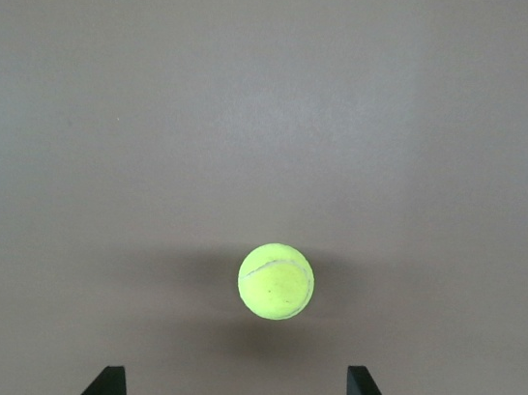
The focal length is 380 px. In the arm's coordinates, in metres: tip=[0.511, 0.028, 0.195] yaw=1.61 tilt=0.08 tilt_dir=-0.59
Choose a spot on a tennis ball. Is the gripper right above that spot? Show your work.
Tennis ball: at (275, 281)
Going straight down, the gripper lands at: (257, 280)
Gap right in the image ~ 0.015 m
Gap up in the image ~ -0.001 m
Image right, in the arm's axes = (cos(yaw), sin(yaw)) = (cos(1.61), sin(1.61)) = (-0.039, 0.999)
Image up, in the arm's axes = (-sin(yaw), cos(yaw)) = (-0.999, -0.039)
Move = gap right * image right + gap up * image up = 0.015 * (-0.039, 0.999) + (-0.001) * (-0.999, -0.039) = (0.000, 0.015) m
New position = tip + move = (0.511, 0.028) + (0.000, 0.015) = (0.511, 0.043) m
Length of the move = sqrt(0.000**2 + 0.015**2) = 0.015 m
Lined up (within 0.02 m)? 0.015 < 0.02, so yes
